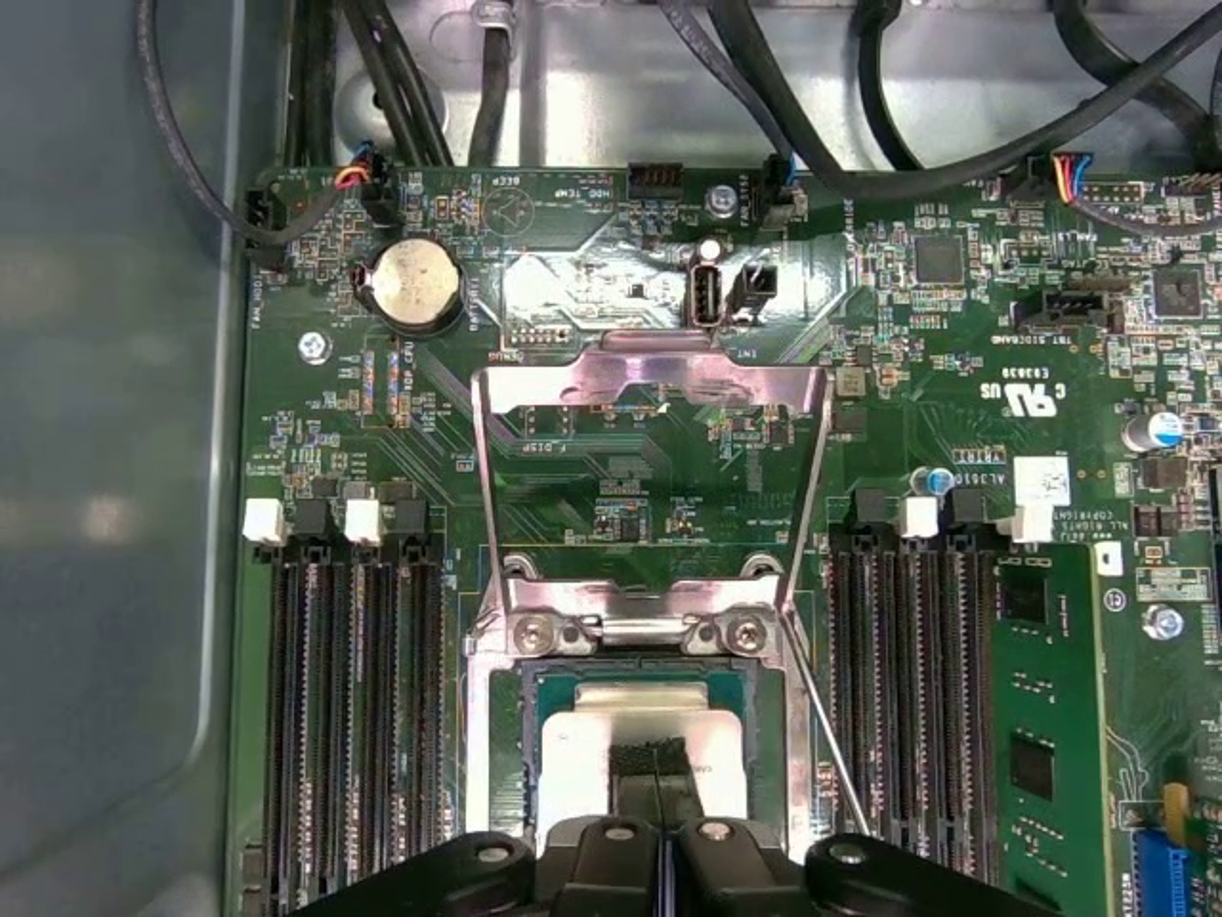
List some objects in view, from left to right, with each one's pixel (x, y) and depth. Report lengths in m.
black memory slot: [277, 847]; 0.162 m
black cable: [319, 136]; 0.194 m
black memory slot: [380, 608]; 0.166 m
black cable: [392, 104]; 0.189 m
black cable: [398, 56]; 0.189 m
black memory slot: [424, 616]; 0.167 m
black cable: [484, 142]; 0.194 m
black usb port: [703, 279]; 0.165 m
black cable: [749, 96]; 0.136 m
black memory slot: [842, 665]; 0.168 m
black memory slot: [892, 828]; 0.164 m
black cable: [904, 161]; 0.186 m
black memory slot: [925, 568]; 0.168 m
green motherboard: [1007, 593]; 0.160 m
black cable: [1091, 48]; 0.172 m
black cable: [1110, 218]; 0.165 m
blue connector: [1161, 866]; 0.161 m
black cable: [1171, 56]; 0.165 m

